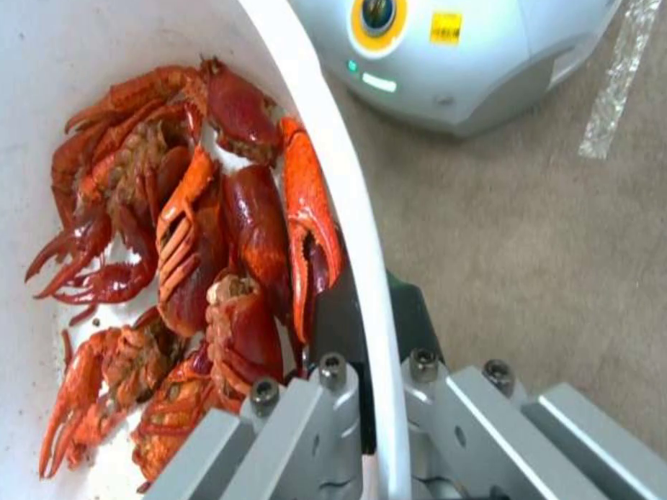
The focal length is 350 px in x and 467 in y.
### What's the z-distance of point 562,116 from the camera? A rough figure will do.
about 0.64 m

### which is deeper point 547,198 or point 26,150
point 547,198

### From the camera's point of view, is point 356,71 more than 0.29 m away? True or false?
true

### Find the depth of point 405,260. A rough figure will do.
about 0.72 m

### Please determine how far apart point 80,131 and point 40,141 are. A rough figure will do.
about 0.02 m

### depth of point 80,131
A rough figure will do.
about 0.19 m

